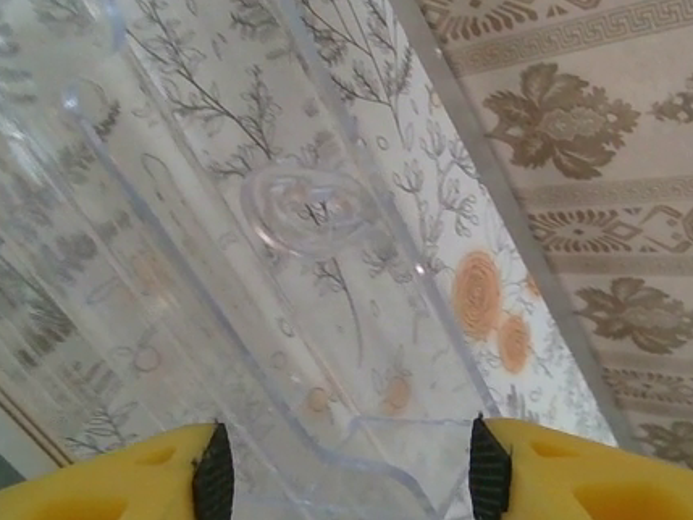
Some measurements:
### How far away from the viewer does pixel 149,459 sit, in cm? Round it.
8 centimetres

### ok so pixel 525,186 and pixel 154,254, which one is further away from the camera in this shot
pixel 525,186

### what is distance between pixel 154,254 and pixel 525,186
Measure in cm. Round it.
23 centimetres

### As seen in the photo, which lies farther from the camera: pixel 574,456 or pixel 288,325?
pixel 288,325

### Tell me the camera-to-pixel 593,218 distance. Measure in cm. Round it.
33 centimetres

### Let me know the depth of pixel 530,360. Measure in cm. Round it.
32 centimetres

